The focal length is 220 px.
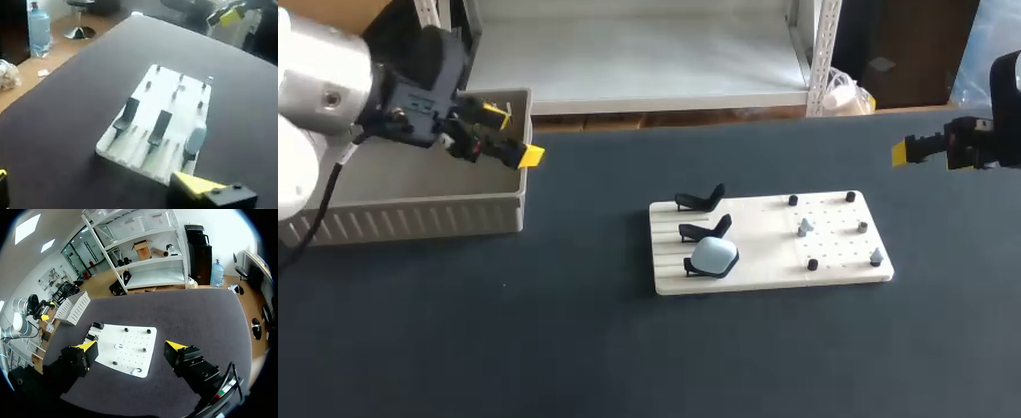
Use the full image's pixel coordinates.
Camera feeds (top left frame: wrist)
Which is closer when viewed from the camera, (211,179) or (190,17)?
(211,179)

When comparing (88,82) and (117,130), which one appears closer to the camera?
(117,130)

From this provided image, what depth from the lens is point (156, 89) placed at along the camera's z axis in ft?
1.573

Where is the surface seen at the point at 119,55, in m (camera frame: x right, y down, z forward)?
(-0.049, -0.127, 0.574)

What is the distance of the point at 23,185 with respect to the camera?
26.5 centimetres

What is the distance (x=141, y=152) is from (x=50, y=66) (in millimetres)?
1609

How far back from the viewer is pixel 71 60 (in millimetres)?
515

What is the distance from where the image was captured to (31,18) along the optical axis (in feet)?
5.278

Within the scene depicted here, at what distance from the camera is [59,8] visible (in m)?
2.331

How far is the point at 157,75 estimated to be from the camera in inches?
20.52

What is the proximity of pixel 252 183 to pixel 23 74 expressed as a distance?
1691mm

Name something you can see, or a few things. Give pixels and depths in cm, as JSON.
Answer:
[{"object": "board", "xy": [146, 151], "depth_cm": 35.1}]

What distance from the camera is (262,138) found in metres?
0.440

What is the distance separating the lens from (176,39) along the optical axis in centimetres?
73.1

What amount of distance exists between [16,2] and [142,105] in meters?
1.492

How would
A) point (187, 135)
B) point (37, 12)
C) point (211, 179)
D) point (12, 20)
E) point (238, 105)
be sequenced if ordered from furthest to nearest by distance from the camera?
1. point (37, 12)
2. point (12, 20)
3. point (238, 105)
4. point (187, 135)
5. point (211, 179)

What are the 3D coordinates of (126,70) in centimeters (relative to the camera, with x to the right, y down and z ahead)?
(-2.8, -8.0, 52.6)

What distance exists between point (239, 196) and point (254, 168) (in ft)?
1.179
